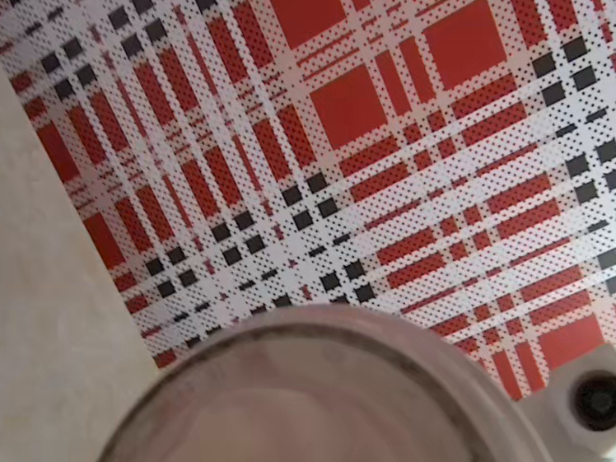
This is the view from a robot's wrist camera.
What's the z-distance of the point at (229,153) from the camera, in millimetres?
roughly 698 millimetres

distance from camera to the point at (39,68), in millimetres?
roughly 718 millimetres

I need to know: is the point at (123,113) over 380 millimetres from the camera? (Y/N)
Y

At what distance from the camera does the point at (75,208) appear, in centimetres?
roughly 66.5 centimetres

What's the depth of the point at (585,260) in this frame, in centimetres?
roughly 65.2 centimetres

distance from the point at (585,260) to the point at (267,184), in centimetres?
roughly 38.7 centimetres

